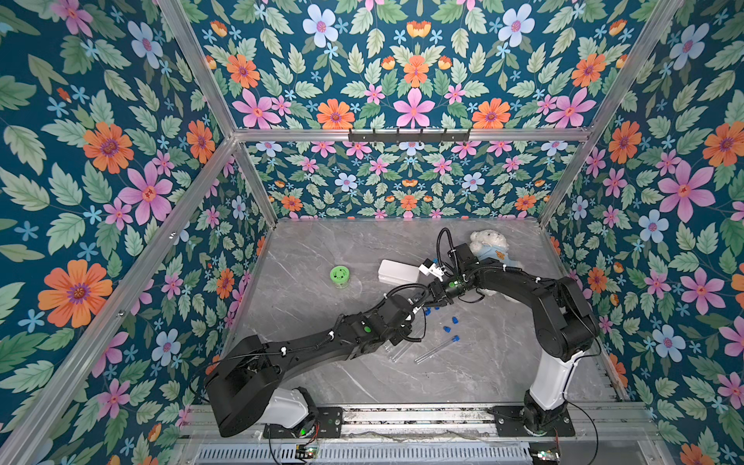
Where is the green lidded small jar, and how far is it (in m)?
(339, 275), 0.993 m
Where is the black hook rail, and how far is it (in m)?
(397, 136), 0.938 m
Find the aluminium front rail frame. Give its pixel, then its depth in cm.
(647, 425), 75.9 cm
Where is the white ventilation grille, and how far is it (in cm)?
(427, 453), 71.4 cm
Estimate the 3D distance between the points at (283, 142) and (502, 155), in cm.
78.4
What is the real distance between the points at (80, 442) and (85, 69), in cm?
67.9
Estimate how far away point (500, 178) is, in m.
1.113
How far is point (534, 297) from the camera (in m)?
0.521
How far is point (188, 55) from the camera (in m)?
0.758
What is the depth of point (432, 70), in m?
0.810
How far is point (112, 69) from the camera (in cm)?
57.4
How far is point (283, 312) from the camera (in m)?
0.961
